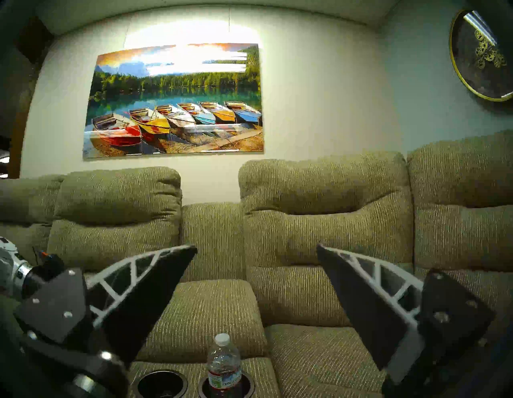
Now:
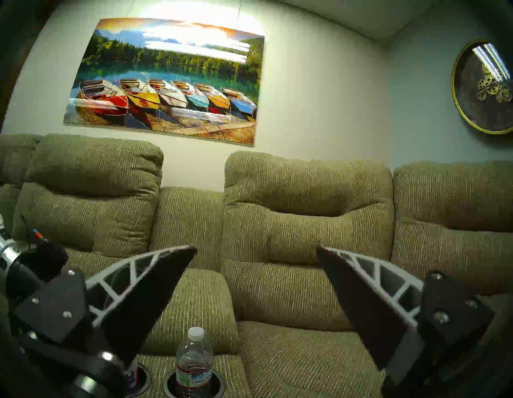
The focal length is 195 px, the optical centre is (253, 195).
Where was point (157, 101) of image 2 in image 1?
[167, 126]
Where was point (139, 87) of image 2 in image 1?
[148, 115]
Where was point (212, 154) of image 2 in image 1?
[226, 167]
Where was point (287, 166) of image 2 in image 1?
[297, 168]
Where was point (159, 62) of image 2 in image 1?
[162, 89]
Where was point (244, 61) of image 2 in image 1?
[244, 70]
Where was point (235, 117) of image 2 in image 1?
[242, 128]
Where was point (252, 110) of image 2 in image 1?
[258, 118]
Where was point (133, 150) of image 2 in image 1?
[151, 176]
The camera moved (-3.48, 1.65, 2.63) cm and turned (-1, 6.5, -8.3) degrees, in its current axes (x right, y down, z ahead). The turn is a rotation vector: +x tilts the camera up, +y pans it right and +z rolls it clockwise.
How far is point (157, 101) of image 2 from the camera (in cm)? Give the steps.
Match in image 1: (167, 126)
Lens distortion: too large to triangulate
Depth by eye ≈ 108.0 cm
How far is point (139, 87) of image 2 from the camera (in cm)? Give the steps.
Match in image 1: (148, 115)
Lens distortion: too large to triangulate
Depth by eye ≈ 105.0 cm
